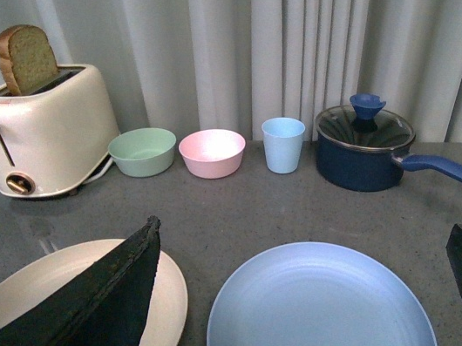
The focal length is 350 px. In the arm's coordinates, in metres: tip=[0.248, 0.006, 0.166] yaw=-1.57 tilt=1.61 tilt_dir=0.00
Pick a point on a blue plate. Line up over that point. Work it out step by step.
Blue plate: pixel (321, 303)
Spot straight below the gripper: below the picture
Gap right in the picture ~ 0.039 m
Gap up in the picture ~ 0.187 m
Picture right, in the arm's axes = (cos(yaw), sin(yaw)) = (cos(-1.57), sin(-1.57)) = (0.001, -1.000)
Picture up, in the arm's axes = (-sin(yaw), cos(yaw)) = (1.000, 0.001)
Move = gap right * picture right + gap up * picture up = 0.039 * (0.001, -1.000) + 0.187 * (1.000, 0.001) = (0.187, -0.039) m
New position = tip + move = (0.248, 0.006) + (0.187, -0.039) = (0.435, -0.033) m
Length of the move = sqrt(0.187**2 + (-0.039)**2) = 0.191 m
Lined up before the move (within 0.02 m)? 0.191 >= 0.02, so no
